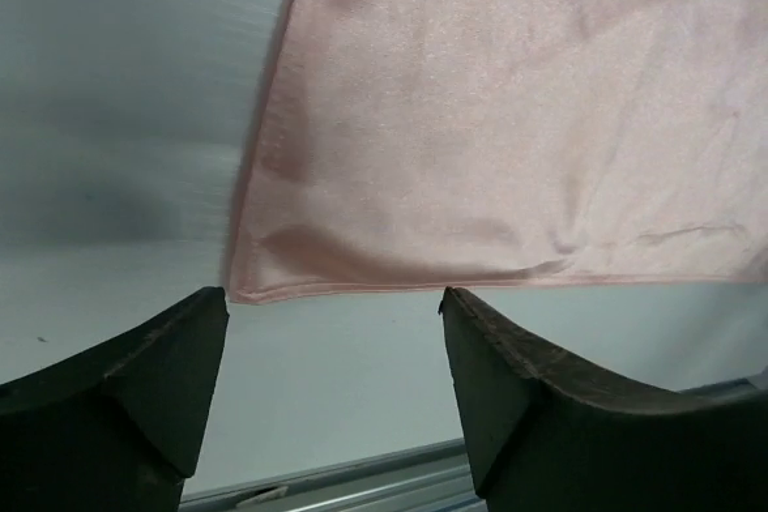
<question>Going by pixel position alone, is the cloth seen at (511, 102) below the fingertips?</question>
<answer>no</answer>
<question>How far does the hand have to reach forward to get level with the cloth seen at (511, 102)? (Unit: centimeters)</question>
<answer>7.6 centimeters</answer>
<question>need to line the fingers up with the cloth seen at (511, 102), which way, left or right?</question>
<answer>right</answer>
